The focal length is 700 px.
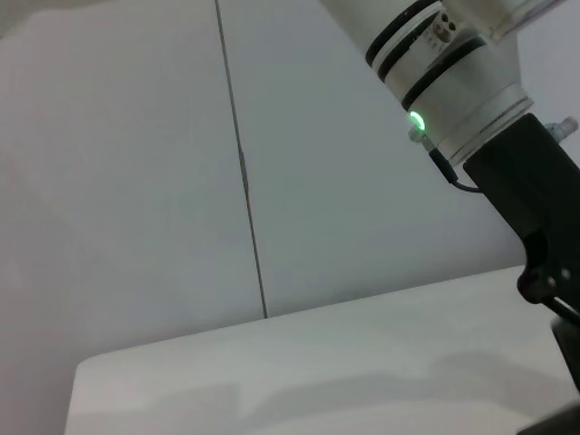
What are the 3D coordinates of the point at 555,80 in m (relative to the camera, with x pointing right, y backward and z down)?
(0.311, -0.831, -0.161)

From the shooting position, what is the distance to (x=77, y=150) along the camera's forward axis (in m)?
0.772

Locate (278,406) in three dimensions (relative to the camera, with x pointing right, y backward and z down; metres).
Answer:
(-0.009, -0.569, 0.154)

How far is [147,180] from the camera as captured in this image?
0.795 m

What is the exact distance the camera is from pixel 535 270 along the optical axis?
41.0cm

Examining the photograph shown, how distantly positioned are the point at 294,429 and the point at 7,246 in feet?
1.347

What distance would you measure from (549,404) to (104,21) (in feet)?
1.899

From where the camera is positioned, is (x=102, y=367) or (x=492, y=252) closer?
(x=102, y=367)

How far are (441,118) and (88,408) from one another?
16.02 inches

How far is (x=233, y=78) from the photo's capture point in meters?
0.810

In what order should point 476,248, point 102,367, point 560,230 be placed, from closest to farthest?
point 560,230, point 102,367, point 476,248

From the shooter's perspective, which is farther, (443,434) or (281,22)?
(281,22)

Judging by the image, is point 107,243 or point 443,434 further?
point 107,243

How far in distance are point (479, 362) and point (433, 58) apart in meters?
0.307

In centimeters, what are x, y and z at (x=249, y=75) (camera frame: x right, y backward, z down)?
(-4.6, -81.5, -16.3)

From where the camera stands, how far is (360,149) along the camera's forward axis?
0.864 metres

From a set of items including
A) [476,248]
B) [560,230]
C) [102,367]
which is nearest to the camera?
[560,230]

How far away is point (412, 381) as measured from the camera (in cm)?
58.6

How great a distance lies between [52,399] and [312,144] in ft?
1.367

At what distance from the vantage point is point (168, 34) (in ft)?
2.577

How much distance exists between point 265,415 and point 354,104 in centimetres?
43.3

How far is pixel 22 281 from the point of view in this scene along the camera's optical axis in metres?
0.772

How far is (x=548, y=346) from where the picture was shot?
0.628 meters
